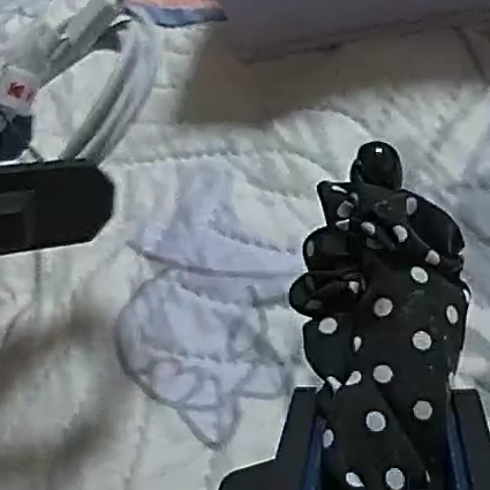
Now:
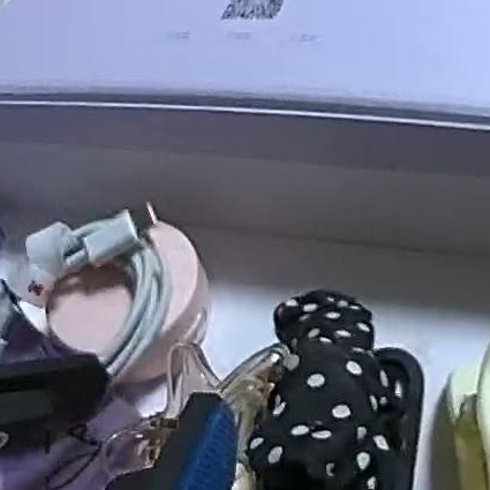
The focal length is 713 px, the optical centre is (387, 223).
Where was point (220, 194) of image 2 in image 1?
out of view
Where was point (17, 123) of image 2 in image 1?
out of view
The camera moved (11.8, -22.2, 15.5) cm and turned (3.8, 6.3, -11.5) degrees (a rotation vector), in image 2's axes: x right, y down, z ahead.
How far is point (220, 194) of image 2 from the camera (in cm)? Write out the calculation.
Same point in image 1: out of view, so can't triangulate
Depth ≈ 22.1 cm
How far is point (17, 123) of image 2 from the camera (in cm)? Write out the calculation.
Same point in image 1: out of view, so can't triangulate
Depth ≈ 21.4 cm
